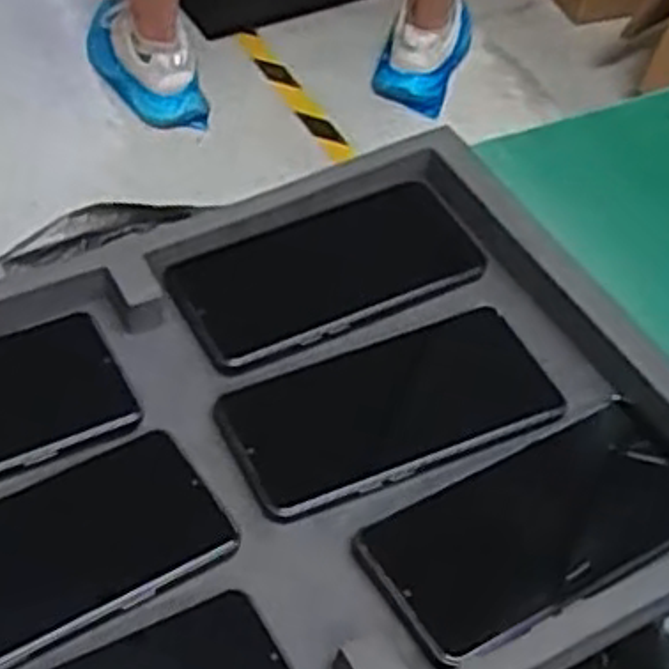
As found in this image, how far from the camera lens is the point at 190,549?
447 millimetres

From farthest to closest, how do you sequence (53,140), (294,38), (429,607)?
(294,38) → (53,140) → (429,607)

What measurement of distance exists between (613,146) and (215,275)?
1.680 ft

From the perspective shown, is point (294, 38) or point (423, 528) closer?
point (423, 528)

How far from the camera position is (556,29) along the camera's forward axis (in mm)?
1920

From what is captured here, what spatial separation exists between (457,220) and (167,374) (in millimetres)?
190

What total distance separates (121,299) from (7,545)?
14.3 cm

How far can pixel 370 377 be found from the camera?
1.723 ft

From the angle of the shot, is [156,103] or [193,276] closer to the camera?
[193,276]

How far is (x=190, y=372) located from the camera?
0.516 metres

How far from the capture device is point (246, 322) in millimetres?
526

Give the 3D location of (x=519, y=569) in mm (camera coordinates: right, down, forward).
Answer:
(82, 105, 456)

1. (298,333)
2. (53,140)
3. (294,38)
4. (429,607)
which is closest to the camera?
(429,607)

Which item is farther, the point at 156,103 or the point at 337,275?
the point at 156,103

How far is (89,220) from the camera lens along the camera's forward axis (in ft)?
2.006

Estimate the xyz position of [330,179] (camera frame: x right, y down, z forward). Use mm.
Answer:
(-4, -88, 598)

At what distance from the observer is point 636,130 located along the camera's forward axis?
94.6cm

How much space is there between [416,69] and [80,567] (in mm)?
1368

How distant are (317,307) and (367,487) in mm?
111

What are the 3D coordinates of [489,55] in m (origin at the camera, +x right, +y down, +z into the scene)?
(0.254, -0.464, 1.812)

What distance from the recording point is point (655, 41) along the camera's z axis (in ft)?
5.865

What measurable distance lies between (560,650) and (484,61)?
1510 millimetres

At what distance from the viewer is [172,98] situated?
1.597m
